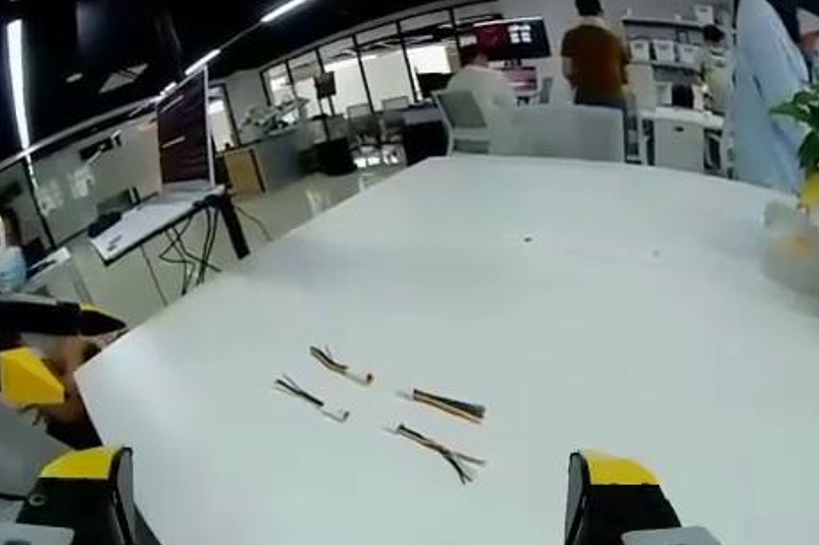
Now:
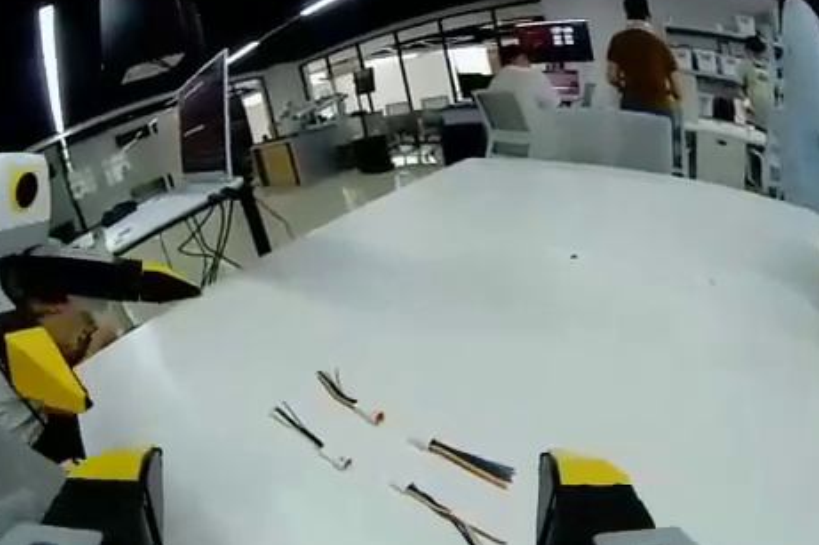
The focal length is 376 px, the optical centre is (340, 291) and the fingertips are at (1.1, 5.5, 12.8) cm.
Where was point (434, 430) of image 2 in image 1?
[416, 383]
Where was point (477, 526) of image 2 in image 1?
[460, 452]
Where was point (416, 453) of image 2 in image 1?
[404, 402]
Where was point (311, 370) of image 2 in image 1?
[305, 346]
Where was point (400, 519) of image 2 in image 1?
[392, 453]
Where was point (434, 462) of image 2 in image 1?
[419, 408]
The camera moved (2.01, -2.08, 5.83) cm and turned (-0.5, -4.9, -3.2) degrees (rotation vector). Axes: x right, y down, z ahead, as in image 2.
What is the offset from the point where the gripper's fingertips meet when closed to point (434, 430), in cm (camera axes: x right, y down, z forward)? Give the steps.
Match in image 1: (416, 383)
Lens distortion: too large to triangulate
Depth: about 26.9 cm
Right of the camera: about 7.3 cm
Down from the camera: about 10.7 cm
From the fingertips = (right, down, depth) - fingertips = (7.3, 10.7, 26.9) - (1.1, 5.5, 12.8) = (6.2, 5.2, 14.1) cm
Between the fingers? no
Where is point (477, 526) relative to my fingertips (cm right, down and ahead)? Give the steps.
Match in image 1: (460, 452)
Lens distortion: too large to triangulate
Depth: about 18.9 cm
Right of the camera: about 8.5 cm
Down from the camera: about 14.6 cm
From the fingertips = (right, down, depth) - fingertips = (8.5, 14.6, 18.9) - (1.1, 5.5, 12.8) = (7.4, 9.1, 6.1) cm
Between the fingers? no
